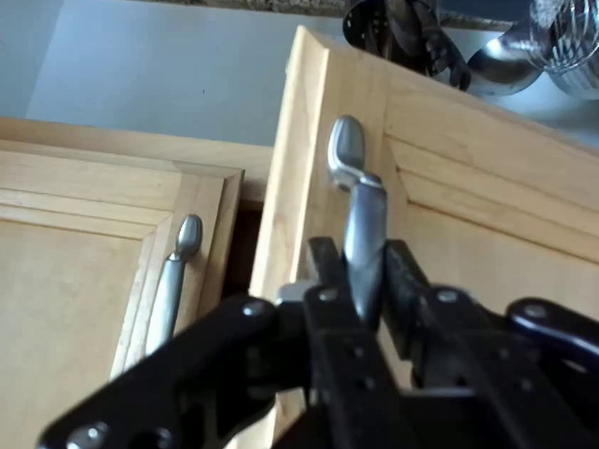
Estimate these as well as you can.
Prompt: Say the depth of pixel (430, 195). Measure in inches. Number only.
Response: 8.3

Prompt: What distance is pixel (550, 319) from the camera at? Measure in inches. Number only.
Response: 4.7

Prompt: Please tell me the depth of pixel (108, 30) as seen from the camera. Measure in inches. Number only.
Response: 30.5

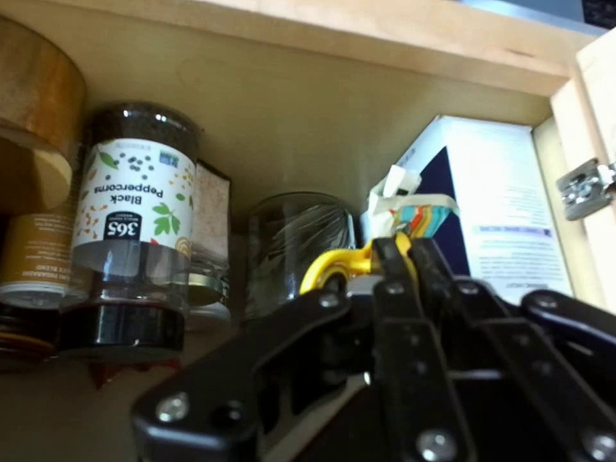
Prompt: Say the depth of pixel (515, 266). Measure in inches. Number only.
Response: 10.9

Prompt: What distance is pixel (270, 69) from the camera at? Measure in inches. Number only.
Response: 10.4

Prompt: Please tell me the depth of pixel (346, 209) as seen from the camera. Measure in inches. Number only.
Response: 17.0

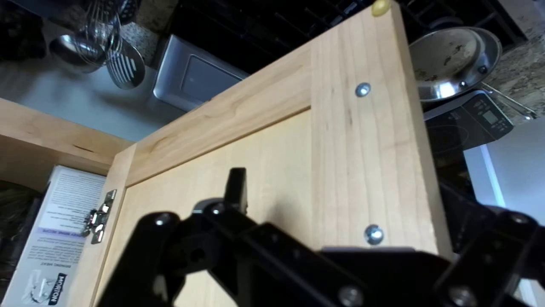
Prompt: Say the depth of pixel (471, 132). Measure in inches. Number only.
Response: 44.3

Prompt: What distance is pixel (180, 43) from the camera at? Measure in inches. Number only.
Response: 28.0

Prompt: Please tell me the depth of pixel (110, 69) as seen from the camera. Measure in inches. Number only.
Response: 25.1

